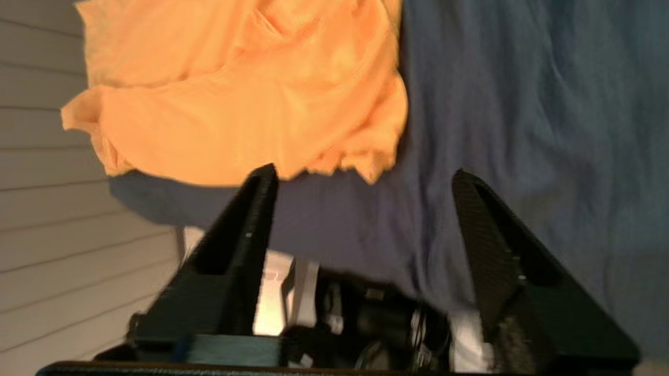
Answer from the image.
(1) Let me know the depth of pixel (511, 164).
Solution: 23.2 centimeters
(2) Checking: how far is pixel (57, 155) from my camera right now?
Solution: 117.3 centimeters
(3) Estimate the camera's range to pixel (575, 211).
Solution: 21.6 centimeters
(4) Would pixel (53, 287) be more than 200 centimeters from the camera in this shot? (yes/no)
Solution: No
